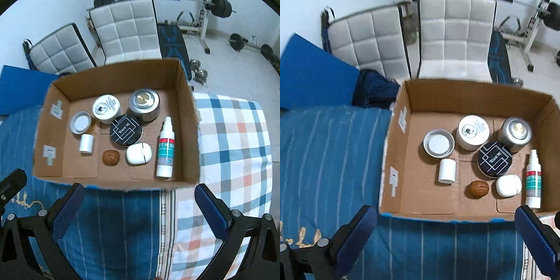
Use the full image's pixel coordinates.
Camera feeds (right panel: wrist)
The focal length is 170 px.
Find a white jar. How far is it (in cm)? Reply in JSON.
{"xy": [473, 132], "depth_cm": 33.9}
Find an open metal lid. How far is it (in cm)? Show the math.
Position in the image: (438, 144)
Opposite edges: (423, 144), (454, 144)
Span in the image = 454 - 423 = 31 px
Actual span ~ 6.4 cm
Depth = focal length * actual span / span in the image = 170 * 6.4 / 31 = 35.1 cm
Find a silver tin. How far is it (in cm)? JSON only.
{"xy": [517, 134], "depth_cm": 32.3}
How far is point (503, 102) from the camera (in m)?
0.346
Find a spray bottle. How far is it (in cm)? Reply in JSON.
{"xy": [533, 182], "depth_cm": 31.5}
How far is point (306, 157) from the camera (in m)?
0.330
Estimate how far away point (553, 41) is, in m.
1.476
